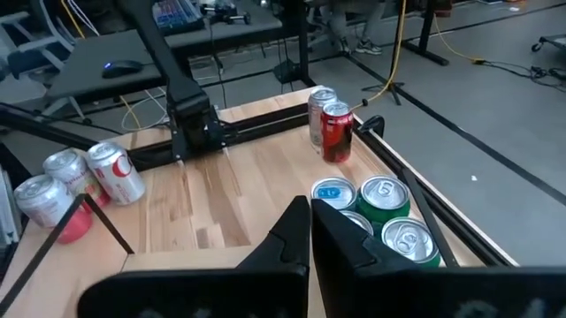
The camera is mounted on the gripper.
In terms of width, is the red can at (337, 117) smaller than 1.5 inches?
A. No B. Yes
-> A. No
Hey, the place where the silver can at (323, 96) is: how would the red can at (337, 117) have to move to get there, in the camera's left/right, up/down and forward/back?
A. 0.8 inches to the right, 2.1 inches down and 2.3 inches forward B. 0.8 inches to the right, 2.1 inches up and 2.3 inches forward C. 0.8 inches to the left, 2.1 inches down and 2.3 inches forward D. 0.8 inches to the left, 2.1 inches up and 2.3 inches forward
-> D. 0.8 inches to the left, 2.1 inches up and 2.3 inches forward
